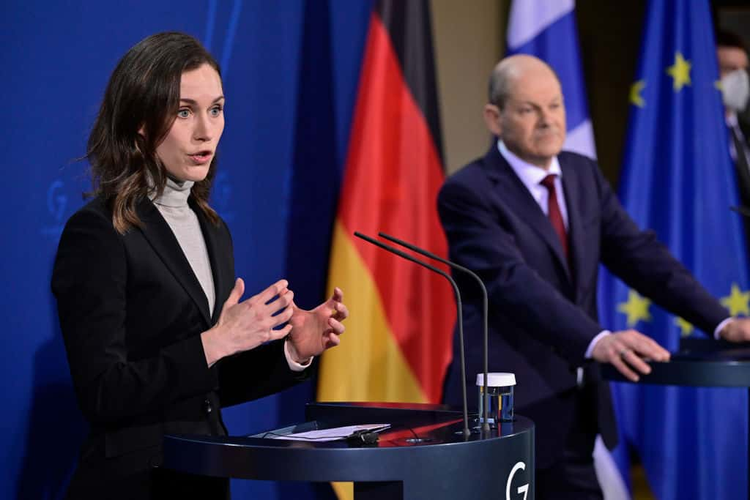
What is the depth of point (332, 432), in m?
7.598
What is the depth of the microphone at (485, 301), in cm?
762.6
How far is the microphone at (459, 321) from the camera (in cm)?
759.0
